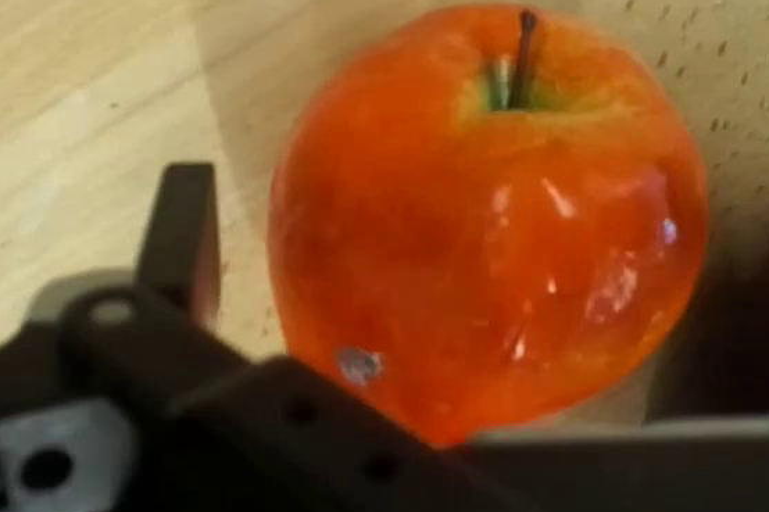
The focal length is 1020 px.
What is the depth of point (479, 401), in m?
0.149
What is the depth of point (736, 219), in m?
0.227
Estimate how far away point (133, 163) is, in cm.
21.0
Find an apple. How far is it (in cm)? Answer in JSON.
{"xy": [486, 211], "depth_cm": 14.5}
